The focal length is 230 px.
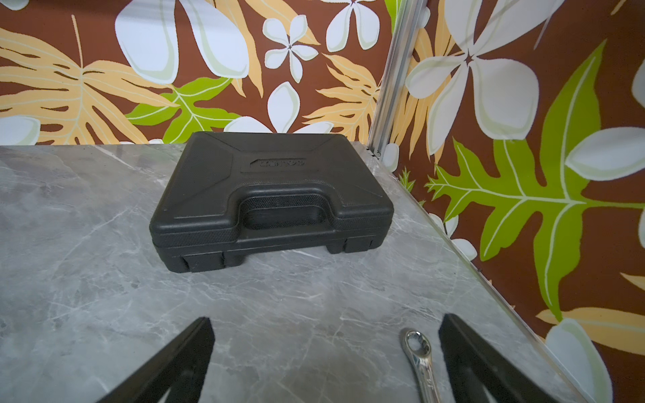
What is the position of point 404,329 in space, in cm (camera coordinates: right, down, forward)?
(7.8, 11.1, 20.9)

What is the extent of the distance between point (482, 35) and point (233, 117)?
0.419 metres

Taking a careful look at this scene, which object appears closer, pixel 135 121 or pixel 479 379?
pixel 479 379

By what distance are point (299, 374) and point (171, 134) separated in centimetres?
44.5

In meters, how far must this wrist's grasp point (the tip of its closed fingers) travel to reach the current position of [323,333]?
0.118

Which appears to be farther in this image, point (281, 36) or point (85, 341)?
point (281, 36)

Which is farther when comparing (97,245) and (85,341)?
(97,245)

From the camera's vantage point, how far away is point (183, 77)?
15.26 inches

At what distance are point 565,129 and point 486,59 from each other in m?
0.133

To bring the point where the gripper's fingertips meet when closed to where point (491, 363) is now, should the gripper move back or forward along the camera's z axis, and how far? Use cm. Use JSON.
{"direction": "back", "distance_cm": 2.5}

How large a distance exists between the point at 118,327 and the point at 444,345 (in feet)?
0.776

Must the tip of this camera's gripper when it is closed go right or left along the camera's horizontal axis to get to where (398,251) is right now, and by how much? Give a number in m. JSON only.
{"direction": "right", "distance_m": 0.096}

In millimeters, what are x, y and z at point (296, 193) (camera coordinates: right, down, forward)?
(-26, -7, 244)

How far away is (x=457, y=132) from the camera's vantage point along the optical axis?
13.90 inches

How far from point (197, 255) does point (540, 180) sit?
1.198 feet

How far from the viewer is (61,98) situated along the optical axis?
1.183 feet

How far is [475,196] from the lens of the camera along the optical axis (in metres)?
0.331

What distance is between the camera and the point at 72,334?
0.176 metres

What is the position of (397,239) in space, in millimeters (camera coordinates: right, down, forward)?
(100, 47, 296)

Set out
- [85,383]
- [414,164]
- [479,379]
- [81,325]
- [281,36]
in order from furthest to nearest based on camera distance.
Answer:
1. [414,164]
2. [281,36]
3. [81,325]
4. [85,383]
5. [479,379]

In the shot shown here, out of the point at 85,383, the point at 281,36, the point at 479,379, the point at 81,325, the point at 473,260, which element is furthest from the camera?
the point at 281,36

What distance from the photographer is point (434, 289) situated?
24.5 centimetres

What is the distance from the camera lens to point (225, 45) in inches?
14.90

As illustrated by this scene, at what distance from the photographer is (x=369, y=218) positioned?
234 mm

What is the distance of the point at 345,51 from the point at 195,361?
486 millimetres

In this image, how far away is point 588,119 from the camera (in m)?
0.210

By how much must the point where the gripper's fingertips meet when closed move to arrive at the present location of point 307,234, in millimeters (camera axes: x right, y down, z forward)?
(-14, -19, 131)
